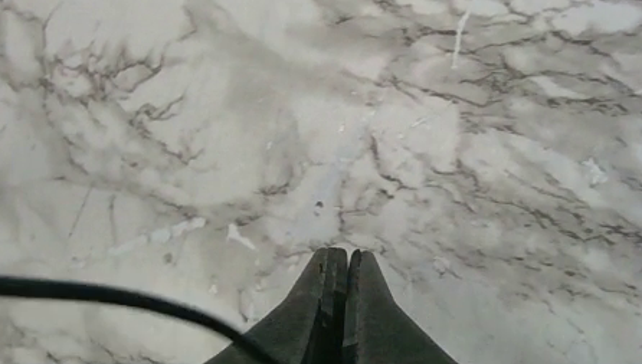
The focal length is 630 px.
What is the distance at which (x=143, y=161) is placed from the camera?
1.075 feet

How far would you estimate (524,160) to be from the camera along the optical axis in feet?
0.792

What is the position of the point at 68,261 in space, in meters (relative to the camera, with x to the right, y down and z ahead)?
(-0.132, 0.042, 0.339)

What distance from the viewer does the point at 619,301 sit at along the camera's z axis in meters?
0.217

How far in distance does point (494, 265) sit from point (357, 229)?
0.060 meters

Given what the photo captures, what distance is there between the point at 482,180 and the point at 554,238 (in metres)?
0.036

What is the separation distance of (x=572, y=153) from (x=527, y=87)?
3.3 centimetres

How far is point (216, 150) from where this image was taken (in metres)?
0.308

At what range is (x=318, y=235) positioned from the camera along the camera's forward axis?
10.85 inches

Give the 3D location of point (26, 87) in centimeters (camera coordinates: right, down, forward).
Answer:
(-17.0, -5.5, 37.6)

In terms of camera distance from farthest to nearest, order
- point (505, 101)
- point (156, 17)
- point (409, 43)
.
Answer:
point (156, 17)
point (409, 43)
point (505, 101)

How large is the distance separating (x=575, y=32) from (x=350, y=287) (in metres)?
0.177

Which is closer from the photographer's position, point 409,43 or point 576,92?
point 576,92

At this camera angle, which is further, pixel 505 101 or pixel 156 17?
pixel 156 17

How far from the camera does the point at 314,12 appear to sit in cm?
29.7

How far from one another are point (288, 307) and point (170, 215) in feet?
0.717

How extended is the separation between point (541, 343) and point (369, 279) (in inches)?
5.39

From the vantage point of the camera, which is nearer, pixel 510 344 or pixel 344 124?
pixel 510 344

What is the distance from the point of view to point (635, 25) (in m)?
0.231

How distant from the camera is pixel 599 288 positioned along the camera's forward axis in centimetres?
22.1

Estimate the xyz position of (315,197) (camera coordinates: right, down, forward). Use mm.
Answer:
(-2, 7, 280)

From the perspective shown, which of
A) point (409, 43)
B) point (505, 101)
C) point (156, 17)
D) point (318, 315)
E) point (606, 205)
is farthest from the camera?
point (156, 17)

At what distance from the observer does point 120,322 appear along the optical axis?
31.7 centimetres
